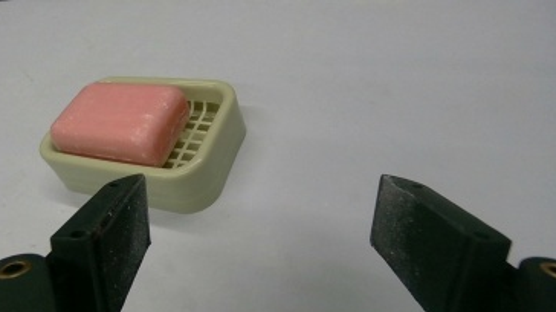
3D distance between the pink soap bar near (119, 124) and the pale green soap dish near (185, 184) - 5.4 cm
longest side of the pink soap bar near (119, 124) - 7.8 cm
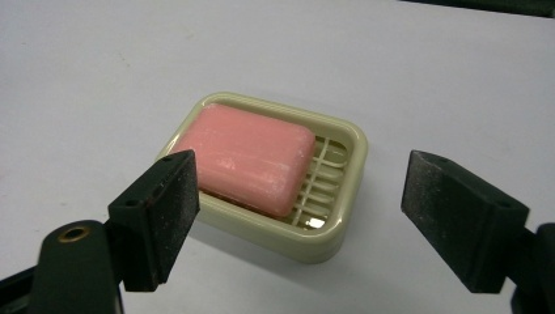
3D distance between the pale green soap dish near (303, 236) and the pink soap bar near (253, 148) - 5.5 cm
